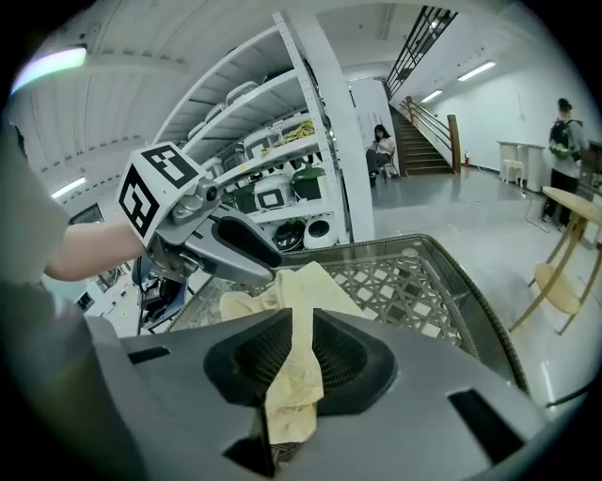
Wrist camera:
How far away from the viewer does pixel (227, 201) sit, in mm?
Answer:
About 1350 mm.
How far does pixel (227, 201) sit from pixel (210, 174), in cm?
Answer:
About 32.5 cm.
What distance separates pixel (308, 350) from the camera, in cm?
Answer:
About 15.4 cm.
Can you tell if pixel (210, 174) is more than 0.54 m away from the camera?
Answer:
Yes.
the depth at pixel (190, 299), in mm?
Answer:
About 324 mm.
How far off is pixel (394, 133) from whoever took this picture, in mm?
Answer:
About 2127 mm.
